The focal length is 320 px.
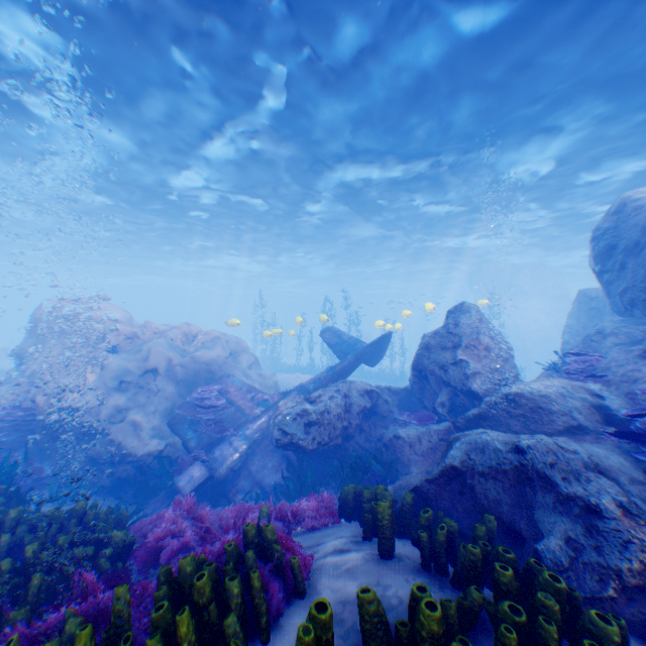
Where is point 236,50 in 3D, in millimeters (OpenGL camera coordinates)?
(-2645, 8336, -9898)

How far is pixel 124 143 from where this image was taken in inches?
594

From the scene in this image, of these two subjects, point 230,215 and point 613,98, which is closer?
point 613,98

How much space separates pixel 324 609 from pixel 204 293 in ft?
270

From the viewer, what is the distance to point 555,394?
20.2ft

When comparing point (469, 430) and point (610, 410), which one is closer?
point (469, 430)

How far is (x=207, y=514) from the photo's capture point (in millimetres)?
5543

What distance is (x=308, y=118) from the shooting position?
12969 millimetres

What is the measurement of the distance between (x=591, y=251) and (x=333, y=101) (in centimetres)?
1017

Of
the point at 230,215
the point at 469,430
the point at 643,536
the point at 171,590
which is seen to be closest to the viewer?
the point at 171,590

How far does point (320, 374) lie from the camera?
11742mm

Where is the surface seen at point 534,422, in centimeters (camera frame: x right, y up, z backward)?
(402, -189, -614)

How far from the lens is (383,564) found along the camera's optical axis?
144 inches

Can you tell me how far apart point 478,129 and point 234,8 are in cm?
1006

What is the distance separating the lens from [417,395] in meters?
10.6

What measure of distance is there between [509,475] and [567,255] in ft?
127

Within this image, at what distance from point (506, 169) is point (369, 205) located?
8086 millimetres

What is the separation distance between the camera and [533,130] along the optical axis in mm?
13383

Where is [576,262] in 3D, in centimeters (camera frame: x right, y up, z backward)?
(2903, 687, -3694)

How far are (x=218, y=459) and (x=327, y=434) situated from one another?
134 inches

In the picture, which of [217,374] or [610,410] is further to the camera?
[217,374]

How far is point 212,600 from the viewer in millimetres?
2477

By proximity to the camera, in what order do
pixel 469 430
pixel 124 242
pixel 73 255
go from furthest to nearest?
1. pixel 73 255
2. pixel 124 242
3. pixel 469 430
